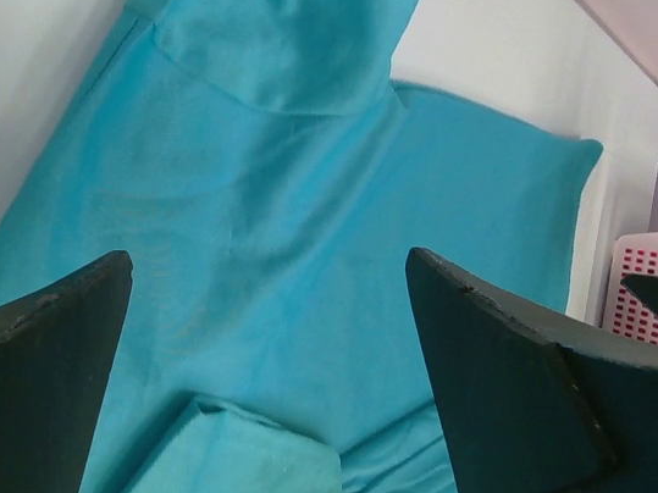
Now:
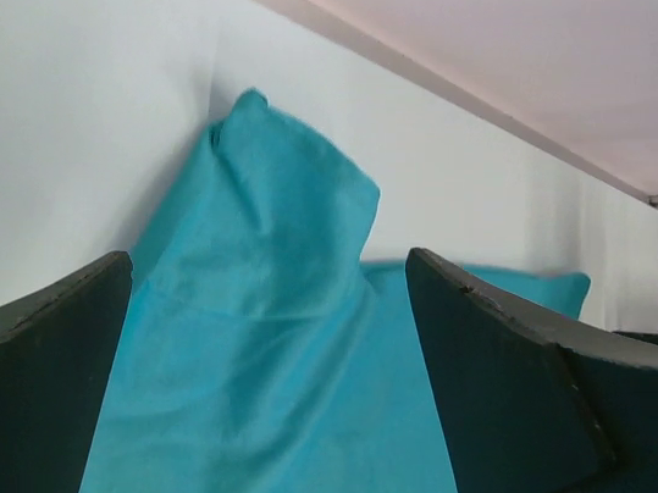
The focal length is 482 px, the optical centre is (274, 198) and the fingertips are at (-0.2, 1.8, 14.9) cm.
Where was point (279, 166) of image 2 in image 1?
out of view
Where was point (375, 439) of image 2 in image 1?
[385, 271]
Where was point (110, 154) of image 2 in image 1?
out of view
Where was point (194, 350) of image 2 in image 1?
[204, 134]
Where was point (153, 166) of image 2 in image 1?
out of view
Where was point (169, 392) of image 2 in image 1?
[175, 174]
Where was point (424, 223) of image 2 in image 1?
[451, 51]
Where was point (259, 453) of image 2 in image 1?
[271, 256]
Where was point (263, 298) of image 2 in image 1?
[282, 90]
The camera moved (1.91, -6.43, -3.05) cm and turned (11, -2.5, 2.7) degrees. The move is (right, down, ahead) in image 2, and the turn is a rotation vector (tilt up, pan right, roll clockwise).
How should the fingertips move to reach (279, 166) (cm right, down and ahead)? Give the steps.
In image 1: out of view, so can't triangulate
Depth: about 26.3 cm
Right of the camera = (x - centre x) * depth / focal length = (279 - 274) * 26.3 / 482 = 0.3 cm
Down from the camera = (y - centre y) * depth / focal length = (166 - 198) * 26.3 / 482 = -1.7 cm
Offset = (right, down, depth) - fingertips = (0.3, -1.7, 26.3) - (-0.2, 1.8, 14.9) = (0.5, -3.5, 11.4) cm
Between the fingers? no
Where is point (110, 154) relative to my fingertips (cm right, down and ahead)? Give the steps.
In image 1: out of view, so can't triangulate
Depth: about 24.3 cm
Right of the camera = (x - centre x) * depth / focal length = (110 - 274) * 24.3 / 482 = -8.3 cm
Down from the camera = (y - centre y) * depth / focal length = (154 - 198) * 24.3 / 482 = -2.2 cm
Offset = (right, down, depth) - fingertips = (-8.3, -2.2, 24.3) - (-0.2, 1.8, 14.9) = (-8.1, -4.0, 9.4) cm
Between the fingers? no
